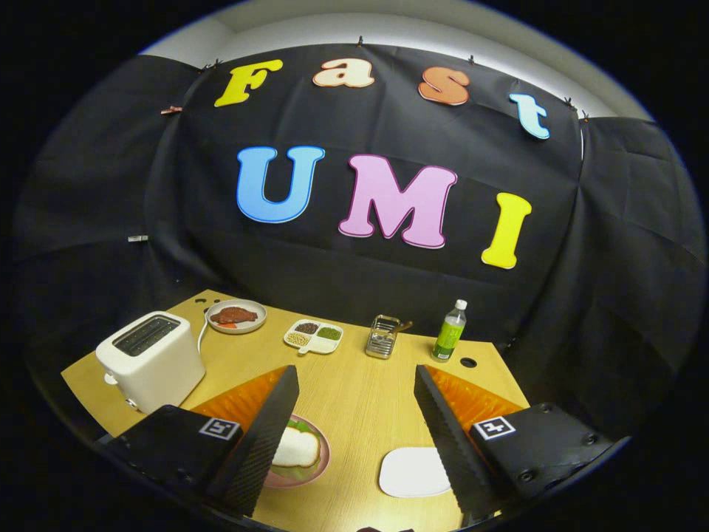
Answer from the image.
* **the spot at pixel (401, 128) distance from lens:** 65.6 centimeters.
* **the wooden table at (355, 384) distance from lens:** 48.2 centimeters.
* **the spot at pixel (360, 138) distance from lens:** 68.1 centimeters.
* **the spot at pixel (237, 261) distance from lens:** 84.2 centimeters.
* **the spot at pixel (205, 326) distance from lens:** 57.1 centimeters.
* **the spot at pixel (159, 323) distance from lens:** 33.4 centimeters.
